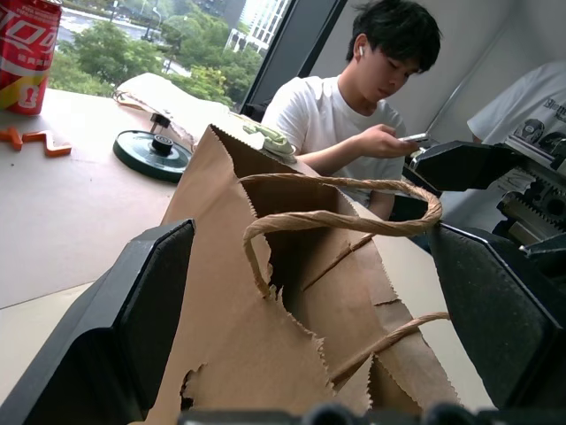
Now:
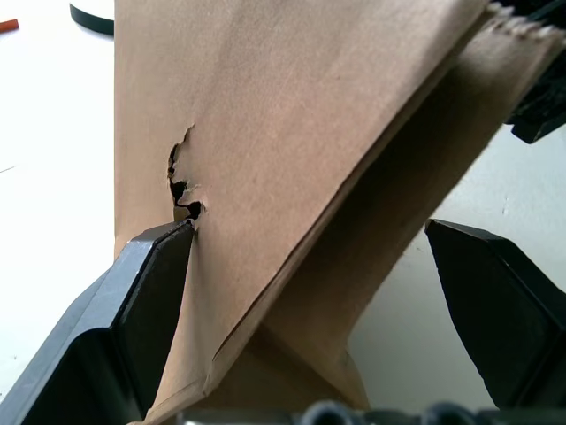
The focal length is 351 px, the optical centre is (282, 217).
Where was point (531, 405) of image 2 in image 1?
on the gripper
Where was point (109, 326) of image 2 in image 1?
on the gripper
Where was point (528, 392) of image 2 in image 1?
on the gripper
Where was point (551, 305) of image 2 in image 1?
on the gripper
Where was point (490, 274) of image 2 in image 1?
on the gripper
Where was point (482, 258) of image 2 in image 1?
on the gripper
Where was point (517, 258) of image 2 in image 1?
on the gripper
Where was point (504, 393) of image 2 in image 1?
on the gripper
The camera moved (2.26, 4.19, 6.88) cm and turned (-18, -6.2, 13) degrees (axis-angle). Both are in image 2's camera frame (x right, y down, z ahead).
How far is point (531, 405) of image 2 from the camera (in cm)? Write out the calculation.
Same point in image 1: it moves with the camera, so can't triangulate
Depth by eye ≈ 6.6 cm
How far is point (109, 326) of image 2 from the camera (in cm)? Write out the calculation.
Same point in image 1: it moves with the camera, so can't triangulate
Depth by eye ≈ 5.8 cm
